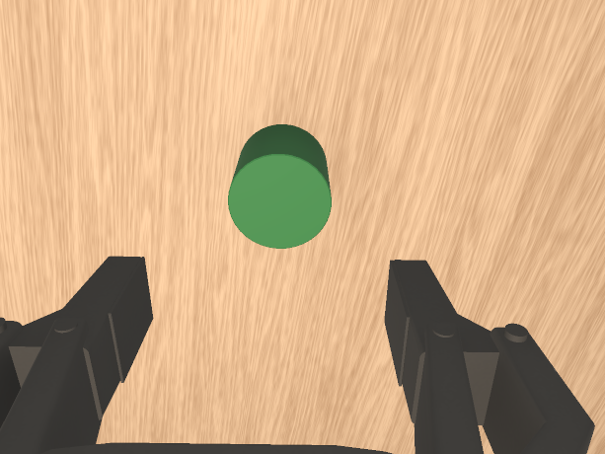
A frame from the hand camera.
[request] Can you tell me the distance from the gripper's fingers to the cylinder at (280,188)? Give it in millimeters. Just the number.
[reply] 61
[request] how far left or right do the fingers have to go to be in line with the spot at (502,77)
Give it in millimeters. Just the number. Positive means right.
[reply] 93
[request] How far must the end effector move forward until its tips are level with the spot at (502,77)? Give it in millimeters. Just the number.
[reply] 101
